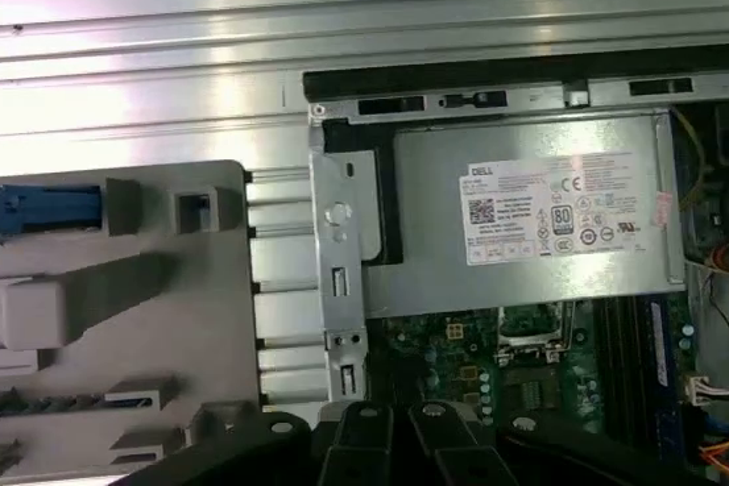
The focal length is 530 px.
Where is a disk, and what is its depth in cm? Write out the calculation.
Position in the image: (17, 208)
Endpoints: (19, 186), (22, 233)
Size in the image = √((22 − 19)² + (233 − 186)²) = 47 px
True size ≈ 2.3 cm
Distance = focal length × true size ÷ size in the image = 530 × 2.3 ÷ 47 = 25.9 cm
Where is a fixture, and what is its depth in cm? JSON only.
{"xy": [98, 302], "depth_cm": 26.5}
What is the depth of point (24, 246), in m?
0.36
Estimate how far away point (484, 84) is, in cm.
21.2
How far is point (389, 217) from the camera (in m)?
0.21
